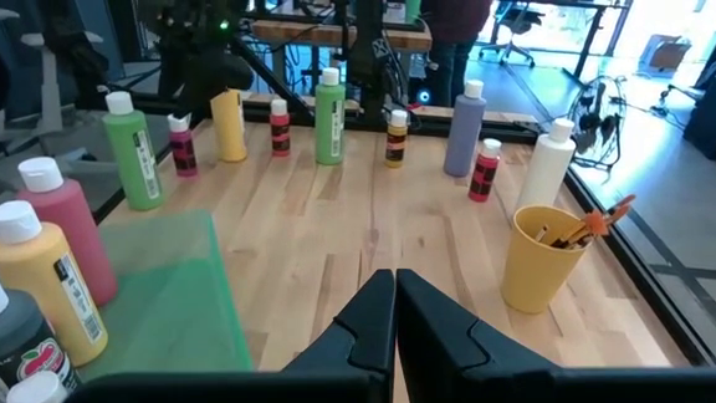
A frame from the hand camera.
[request] Cutting the photo along a vertical line between the yellow bottle seen at x=27, y=253 and the small purple bottle seen at x=470, y=103, which half, right or left, would the yellow bottle seen at x=27, y=253 end up in?
[reply] Left.
[request] After a left-right mirror of this image, would the yellow bottle seen at x=27, y=253 sit in the left or right half?
[reply] Right.
[request] Suppose wrapping paper unrolled sideways across the frame reached the pink bottle seen at x=56, y=197 first and the small purple bottle seen at x=470, y=103 second. Which edge, left or right, did it start at?
[reply] Left.
[request] In a depth map where nearer surfaces are rendered brighter, which of the small purple bottle seen at x=470, y=103 or the pink bottle seen at x=56, y=197 would appear brighter?
[reply] The pink bottle.
[request] Which of the yellow bottle seen at x=27, y=253 or the green bottle seen at x=124, y=120 would a ball rolled straight from the camera at constant speed hit first, if aimed at each in turn?
[reply] The yellow bottle.
[request] Were the two exactly the same model, which would appear tinier in this gripper's view, the pink bottle seen at x=56, y=197 or the small purple bottle seen at x=470, y=103?
[reply] The small purple bottle.
